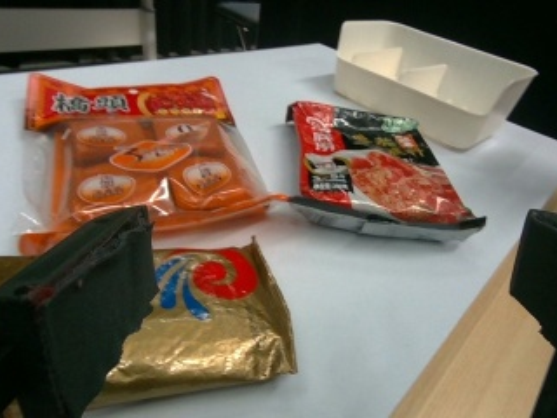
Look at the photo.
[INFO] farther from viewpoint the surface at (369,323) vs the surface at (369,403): the surface at (369,323)
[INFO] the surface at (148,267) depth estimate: 8.2 centimeters
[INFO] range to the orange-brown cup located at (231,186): can't see any orange-brown cup
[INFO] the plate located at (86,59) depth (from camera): plate not visible
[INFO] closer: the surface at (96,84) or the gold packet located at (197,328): the gold packet located at (197,328)
